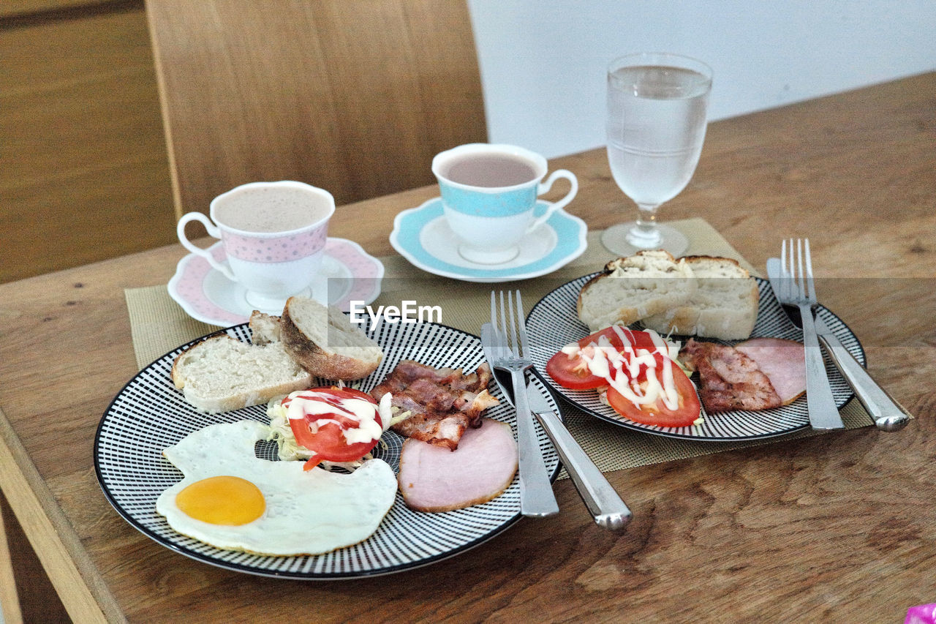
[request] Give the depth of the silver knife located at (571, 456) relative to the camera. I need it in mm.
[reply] Approximately 709 mm.
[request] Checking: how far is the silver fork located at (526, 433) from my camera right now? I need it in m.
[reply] Approximately 0.73 m.
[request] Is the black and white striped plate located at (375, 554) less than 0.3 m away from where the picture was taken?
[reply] No.
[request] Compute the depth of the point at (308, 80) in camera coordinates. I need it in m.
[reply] Approximately 1.20 m.
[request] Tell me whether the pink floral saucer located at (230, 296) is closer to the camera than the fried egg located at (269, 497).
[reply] No.
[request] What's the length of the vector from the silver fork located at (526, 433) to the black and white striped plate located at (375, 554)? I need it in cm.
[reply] Approximately 11 cm.
